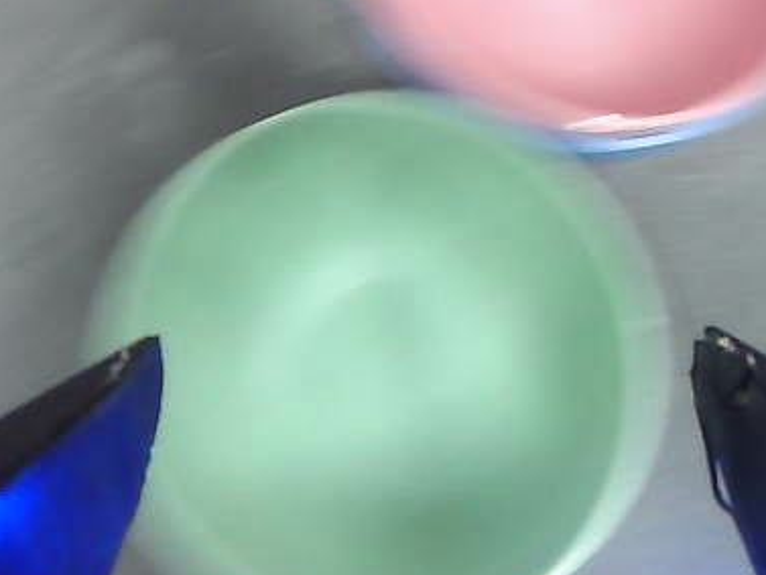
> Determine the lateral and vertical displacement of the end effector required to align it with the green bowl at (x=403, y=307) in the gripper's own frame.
left by 0.4 in and down by 3.3 in
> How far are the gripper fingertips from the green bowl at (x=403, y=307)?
7.4 in
